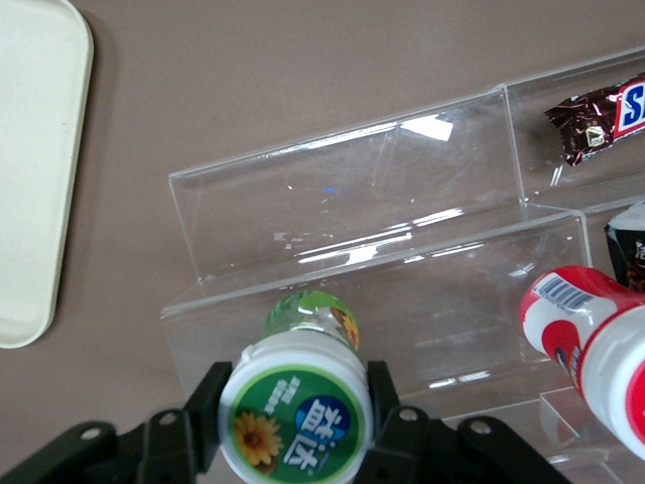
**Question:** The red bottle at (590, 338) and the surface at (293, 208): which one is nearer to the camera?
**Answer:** The red bottle at (590, 338).

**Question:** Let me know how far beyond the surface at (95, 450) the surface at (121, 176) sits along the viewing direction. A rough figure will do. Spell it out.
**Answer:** One hundred ninety-nine millimetres.

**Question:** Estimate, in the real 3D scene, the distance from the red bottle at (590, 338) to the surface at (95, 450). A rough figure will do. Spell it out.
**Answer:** One hundred sixty-four millimetres.

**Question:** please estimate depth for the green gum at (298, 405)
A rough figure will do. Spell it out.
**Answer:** One hundred twenty-six millimetres.

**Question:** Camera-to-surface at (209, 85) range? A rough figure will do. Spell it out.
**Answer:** Two hundred eighty-three millimetres.

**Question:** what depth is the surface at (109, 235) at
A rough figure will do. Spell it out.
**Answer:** Two hundred ninety-nine millimetres.

